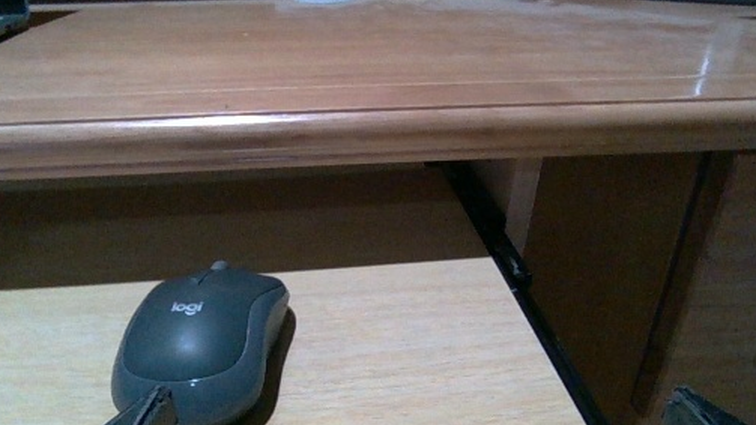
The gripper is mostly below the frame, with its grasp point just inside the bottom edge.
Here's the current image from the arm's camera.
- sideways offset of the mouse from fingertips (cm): left: 6.3
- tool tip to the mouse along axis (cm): 8.8
